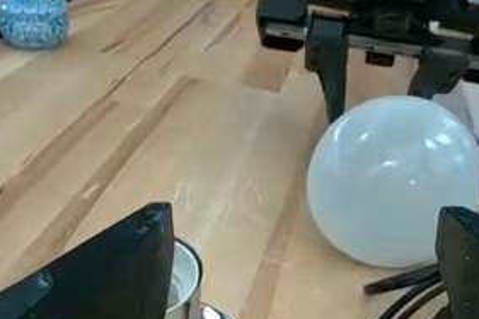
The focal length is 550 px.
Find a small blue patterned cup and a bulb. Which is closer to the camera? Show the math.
Small blue patterned cup: at (31, 11), depth ≈ 50.5 cm
Bulb: at (396, 162), depth ≈ 28.2 cm
Depths: 28.2 < 50.5
Closer to the camera: bulb
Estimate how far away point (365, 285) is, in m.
0.29
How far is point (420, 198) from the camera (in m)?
0.28
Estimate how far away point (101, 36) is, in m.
0.56
